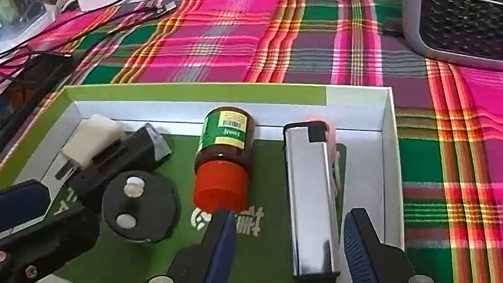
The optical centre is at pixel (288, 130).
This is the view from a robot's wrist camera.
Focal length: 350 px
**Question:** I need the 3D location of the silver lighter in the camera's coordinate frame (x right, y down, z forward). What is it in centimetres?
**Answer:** (1.1, 1.8, 16.6)

